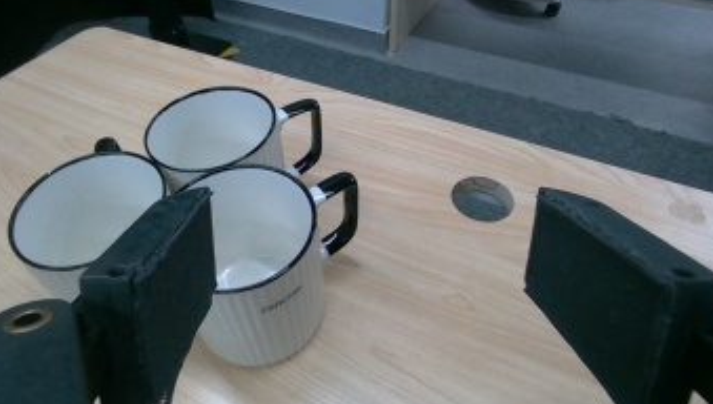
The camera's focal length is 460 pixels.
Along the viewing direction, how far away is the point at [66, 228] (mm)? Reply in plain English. 274 millimetres or so.
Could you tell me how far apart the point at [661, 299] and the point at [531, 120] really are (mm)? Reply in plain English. Approximately 1407 millimetres.
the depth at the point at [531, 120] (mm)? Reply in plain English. Approximately 1368 millimetres.
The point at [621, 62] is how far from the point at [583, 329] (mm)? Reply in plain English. Straight line: 1773 millimetres.
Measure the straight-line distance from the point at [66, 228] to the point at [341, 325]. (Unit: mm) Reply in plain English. Approximately 186 millimetres.
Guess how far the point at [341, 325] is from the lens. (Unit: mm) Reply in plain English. Its depth is about 304 millimetres.
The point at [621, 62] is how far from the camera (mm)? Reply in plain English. It's roughly 1560 millimetres from the lens.
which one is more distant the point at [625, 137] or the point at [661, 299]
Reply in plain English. The point at [625, 137].
